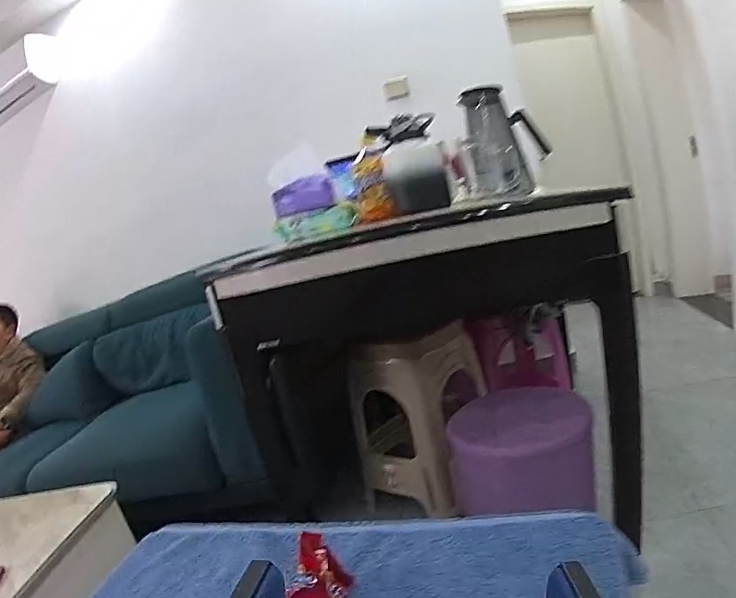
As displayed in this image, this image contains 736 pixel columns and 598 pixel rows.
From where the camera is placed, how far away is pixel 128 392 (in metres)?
1.815

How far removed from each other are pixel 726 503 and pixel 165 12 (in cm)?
274.3

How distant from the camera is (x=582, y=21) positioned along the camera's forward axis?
293.2 centimetres

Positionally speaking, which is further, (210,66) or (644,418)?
(210,66)

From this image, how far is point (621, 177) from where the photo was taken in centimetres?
307.4

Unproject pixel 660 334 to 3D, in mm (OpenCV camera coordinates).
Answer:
(1426, 111, 2331)

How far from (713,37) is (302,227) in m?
1.996

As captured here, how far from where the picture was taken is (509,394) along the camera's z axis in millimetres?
1149

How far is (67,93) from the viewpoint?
2.146m

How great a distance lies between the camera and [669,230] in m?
2.919

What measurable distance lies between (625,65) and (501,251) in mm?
2810

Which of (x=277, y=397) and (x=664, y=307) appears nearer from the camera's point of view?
(x=277, y=397)

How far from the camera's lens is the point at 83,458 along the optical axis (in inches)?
53.32

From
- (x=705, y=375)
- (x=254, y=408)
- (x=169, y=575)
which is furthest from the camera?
(x=705, y=375)

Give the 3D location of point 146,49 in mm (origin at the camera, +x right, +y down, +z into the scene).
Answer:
(-993, -1184, 2072)

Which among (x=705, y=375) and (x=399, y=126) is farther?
(x=705, y=375)

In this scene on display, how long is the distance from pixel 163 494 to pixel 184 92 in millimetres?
1654

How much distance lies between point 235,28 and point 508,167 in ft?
5.280

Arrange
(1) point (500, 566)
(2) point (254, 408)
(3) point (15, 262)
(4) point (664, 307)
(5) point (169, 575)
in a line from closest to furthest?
(1) point (500, 566)
(5) point (169, 575)
(2) point (254, 408)
(3) point (15, 262)
(4) point (664, 307)

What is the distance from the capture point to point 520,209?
2.565ft

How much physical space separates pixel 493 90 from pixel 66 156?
206.0cm

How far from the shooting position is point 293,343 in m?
0.975

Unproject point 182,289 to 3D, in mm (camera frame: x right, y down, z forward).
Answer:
(-714, -63, 1977)
